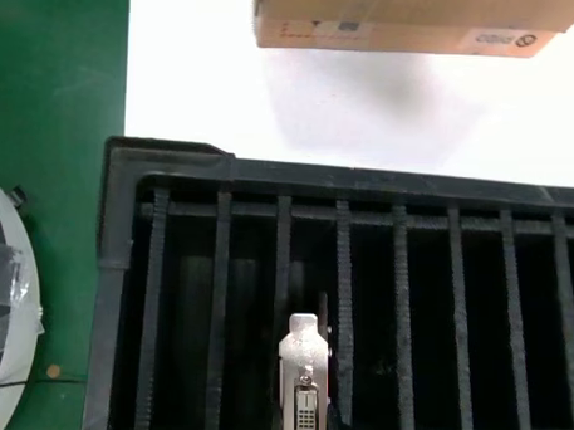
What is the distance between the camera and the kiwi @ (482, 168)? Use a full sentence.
I can't see the kiwi here.
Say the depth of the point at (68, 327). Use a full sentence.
The distance between the lens and the point at (68, 327) is 100.9 cm.
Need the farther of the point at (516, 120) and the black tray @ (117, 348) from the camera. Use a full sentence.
Looking at the point at (516, 120) and the black tray @ (117, 348), the one further back is the point at (516, 120).
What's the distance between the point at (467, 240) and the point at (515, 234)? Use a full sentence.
As the crow flies, the point at (467, 240) to the point at (515, 234) is 3.3 cm.
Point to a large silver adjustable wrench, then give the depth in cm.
I can't see the large silver adjustable wrench here.
